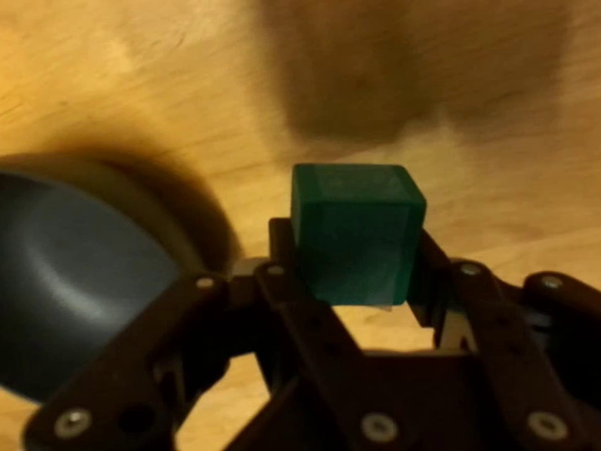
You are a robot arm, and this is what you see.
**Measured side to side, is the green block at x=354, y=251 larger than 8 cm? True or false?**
False

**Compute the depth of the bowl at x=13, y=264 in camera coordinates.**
29 cm

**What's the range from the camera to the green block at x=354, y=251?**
14 cm

